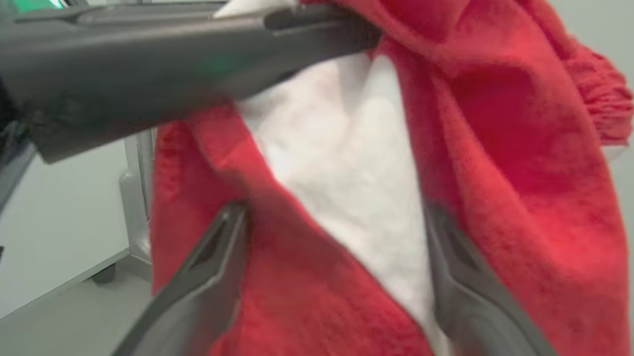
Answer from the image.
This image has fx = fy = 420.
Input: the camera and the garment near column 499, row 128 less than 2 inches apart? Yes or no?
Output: No.
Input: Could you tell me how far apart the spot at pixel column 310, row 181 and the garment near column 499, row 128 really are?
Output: 1.9 inches.
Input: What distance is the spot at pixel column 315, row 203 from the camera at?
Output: 3.7 inches.
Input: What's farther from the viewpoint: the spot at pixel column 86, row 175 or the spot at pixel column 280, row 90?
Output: The spot at pixel column 86, row 175.
